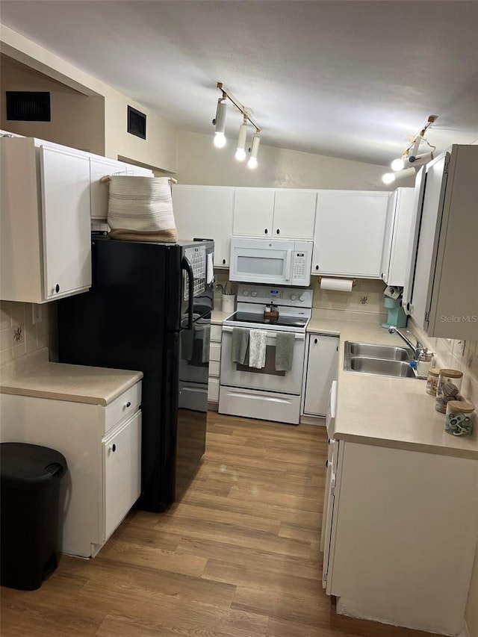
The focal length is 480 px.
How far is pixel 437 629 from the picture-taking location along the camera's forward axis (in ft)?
6.93

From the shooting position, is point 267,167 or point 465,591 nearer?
point 465,591

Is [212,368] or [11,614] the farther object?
[212,368]

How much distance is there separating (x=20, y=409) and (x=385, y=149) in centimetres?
297

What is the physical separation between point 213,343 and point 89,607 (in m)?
2.42

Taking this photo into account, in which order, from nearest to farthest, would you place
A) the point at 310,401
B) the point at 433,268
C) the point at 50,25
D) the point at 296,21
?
the point at 296,21 < the point at 433,268 < the point at 50,25 < the point at 310,401

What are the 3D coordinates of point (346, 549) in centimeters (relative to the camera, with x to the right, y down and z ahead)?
(48, 102, 212)

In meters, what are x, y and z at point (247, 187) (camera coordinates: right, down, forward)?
(0.08, -1.26, 4.61)

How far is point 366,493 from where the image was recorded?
2.07 m

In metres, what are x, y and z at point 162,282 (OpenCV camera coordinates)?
(-0.41, -0.19, 2.59)

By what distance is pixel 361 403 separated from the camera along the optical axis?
242 cm

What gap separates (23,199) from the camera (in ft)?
6.78

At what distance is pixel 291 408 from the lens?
419 cm

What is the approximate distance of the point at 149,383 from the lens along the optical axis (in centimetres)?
271

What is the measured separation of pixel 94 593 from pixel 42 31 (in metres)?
2.65

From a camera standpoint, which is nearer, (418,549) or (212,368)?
(418,549)

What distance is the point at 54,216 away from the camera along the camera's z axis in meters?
2.18

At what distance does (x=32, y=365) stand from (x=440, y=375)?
2141mm

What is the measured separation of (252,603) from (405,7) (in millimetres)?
2360

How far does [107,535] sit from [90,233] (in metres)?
1.55

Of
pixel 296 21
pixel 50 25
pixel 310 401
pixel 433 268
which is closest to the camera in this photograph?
pixel 296 21

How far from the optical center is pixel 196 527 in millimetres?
2748

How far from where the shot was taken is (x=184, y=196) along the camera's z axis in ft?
14.8
